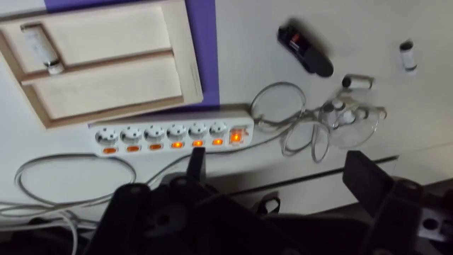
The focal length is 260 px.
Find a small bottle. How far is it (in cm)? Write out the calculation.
Location: (41, 47)
Opposite edges: (34, 53), (51, 43)
Span in the image = √((51 - 34)² + (53 - 43)²) = 20 px
Actual span ≈ 2.9 cm
Distance from the camera = focal length × actual span / span in the image = 260 × 2.9 / 20 = 37.7 cm
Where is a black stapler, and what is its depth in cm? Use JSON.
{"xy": [305, 51], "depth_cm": 47.8}
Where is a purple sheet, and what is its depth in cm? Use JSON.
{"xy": [208, 53], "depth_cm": 47.8}
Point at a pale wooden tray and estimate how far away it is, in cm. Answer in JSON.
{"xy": [193, 74], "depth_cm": 47.8}
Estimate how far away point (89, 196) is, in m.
0.582
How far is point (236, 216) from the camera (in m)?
0.086
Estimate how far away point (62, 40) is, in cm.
40.9
